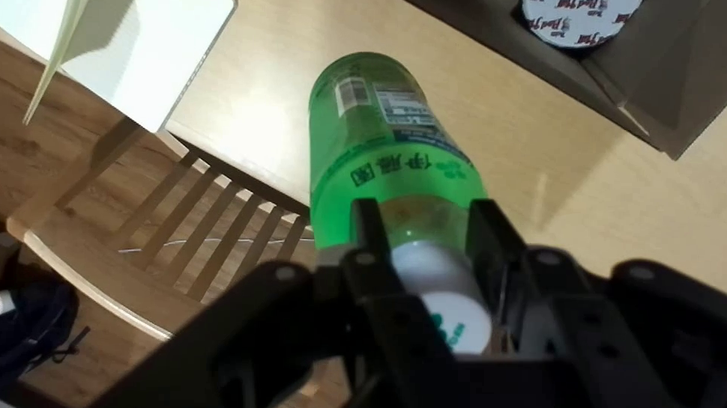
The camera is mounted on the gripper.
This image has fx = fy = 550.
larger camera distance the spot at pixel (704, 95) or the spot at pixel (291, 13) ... The spot at pixel (291, 13).
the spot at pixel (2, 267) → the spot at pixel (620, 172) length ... 192 cm.
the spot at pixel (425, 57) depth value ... 62 cm.
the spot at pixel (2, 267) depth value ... 180 cm.
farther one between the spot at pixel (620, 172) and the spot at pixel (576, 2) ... The spot at pixel (620, 172).
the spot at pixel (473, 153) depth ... 66 cm.
